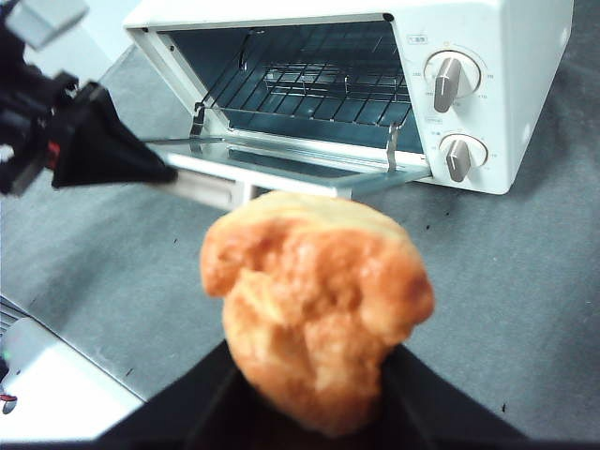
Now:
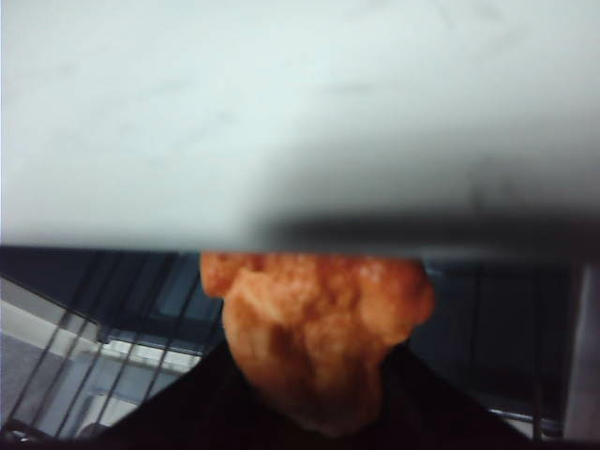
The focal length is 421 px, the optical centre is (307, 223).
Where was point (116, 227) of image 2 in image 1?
[303, 15]
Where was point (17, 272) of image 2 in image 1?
[200, 77]
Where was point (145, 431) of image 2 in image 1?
on the gripper
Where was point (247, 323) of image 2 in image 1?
moved
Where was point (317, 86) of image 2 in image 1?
out of view
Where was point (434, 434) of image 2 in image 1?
on the gripper
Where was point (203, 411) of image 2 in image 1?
on the gripper
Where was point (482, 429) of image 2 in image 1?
on the gripper
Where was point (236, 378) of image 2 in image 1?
on the gripper
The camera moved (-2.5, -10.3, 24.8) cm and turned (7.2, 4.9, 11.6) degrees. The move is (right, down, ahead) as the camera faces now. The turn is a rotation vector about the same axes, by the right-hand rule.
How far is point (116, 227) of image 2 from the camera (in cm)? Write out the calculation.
Match in image 1: (303, 15)
Lens distortion: small
Corrected for the turn = (303, 15) rotated by (-7.2, -4.9, -11.6) degrees = (233, 84)
Shift in y = 84 − 227 = -143 px
Pixels from centre = 84 − 223 = -139 px
Depth = (focal length × move down − pixels from centre × move ahead) / shift = (421 × (-10.3) − (-139) × 24.8) / (-143) = (-4336.3 − (-3447.2)) / (-143) = -889.1 / (-143) = 6.2 cm
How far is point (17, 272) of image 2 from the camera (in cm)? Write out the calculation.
Match in image 1: (200, 77)
Lens distortion: small
Corrected for the turn = (200, 77) rotated by (-7.2, -4.9, -11.6) degrees = (143, 158)
Shift in x = 143 − 17 = 126 px
Pixels from centre = 143 − 307 = -164 px
Depth = (focal length × move right − pixels from centre × move ahead) / shift = (421 × (-2.5) − (-164) × 24.8) / 126 = (-1052.5 − (-4067.2)) / 126 = 3014.7 / 126 = 23.9 cm
